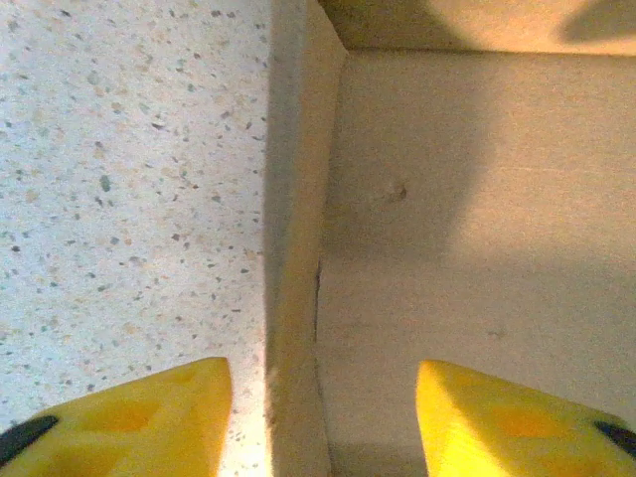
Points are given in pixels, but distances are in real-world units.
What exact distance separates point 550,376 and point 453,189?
81mm

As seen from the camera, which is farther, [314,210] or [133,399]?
[314,210]

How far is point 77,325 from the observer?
0.462ft

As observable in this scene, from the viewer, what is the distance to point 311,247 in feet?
0.419

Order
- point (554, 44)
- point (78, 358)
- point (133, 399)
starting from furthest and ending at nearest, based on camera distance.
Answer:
point (78, 358)
point (554, 44)
point (133, 399)

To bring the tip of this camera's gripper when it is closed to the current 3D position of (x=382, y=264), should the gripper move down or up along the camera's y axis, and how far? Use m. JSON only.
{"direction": "up", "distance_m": 0.025}

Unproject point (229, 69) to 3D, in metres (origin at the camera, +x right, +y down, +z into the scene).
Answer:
(-0.029, -0.054, 0.124)

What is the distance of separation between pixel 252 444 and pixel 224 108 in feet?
0.411

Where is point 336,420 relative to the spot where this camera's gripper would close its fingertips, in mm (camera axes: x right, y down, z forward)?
(6, 36, 55)

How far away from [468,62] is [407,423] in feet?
0.429

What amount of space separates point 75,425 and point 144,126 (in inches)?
3.75

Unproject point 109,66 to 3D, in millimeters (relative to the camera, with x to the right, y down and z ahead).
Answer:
(-67, -55, 124)

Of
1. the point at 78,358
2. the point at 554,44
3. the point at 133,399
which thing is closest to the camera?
the point at 133,399

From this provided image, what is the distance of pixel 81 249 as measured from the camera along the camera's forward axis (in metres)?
0.135

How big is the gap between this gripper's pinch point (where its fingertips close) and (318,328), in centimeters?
4.7

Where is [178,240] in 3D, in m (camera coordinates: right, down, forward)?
(-0.049, 0.001, 0.134)

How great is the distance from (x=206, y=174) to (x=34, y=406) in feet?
0.373

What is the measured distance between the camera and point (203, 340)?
0.464 feet

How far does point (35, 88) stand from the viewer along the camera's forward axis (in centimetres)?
12.5

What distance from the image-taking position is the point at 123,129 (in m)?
0.127

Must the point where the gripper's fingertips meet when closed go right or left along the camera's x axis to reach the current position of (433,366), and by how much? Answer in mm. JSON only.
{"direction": "right", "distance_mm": 24}

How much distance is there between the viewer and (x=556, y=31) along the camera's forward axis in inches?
4.58

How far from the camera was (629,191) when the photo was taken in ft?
0.426

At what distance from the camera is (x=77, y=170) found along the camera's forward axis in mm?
130

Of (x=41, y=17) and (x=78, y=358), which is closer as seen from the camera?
(x=41, y=17)

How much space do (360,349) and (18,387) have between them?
131mm

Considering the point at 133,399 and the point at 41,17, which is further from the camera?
the point at 41,17
